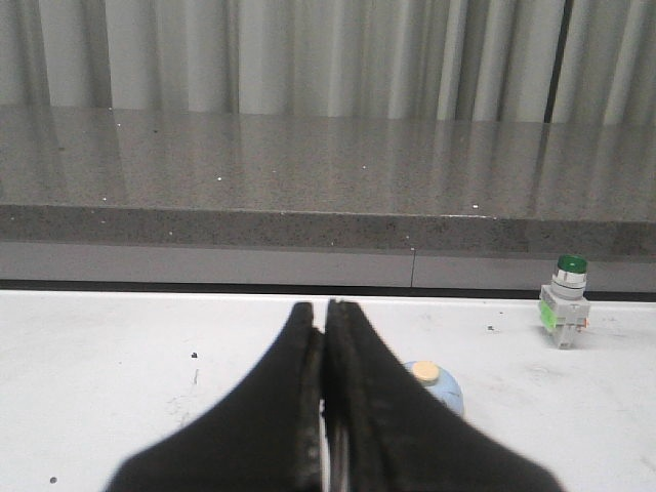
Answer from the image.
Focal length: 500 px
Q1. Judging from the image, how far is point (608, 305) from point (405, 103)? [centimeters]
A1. 66.6 cm

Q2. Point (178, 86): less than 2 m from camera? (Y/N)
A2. Y

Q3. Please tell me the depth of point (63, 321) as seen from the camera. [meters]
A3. 0.480 m

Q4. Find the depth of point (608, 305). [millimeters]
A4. 541 mm

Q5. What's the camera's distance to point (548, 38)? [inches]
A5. 41.3 in

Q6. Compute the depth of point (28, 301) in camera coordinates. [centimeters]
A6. 51.1 cm

